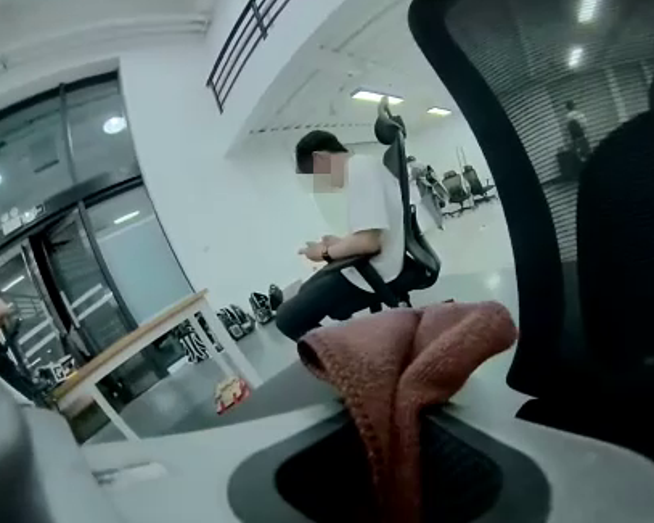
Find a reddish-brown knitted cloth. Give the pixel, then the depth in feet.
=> (420, 345), 0.3ft
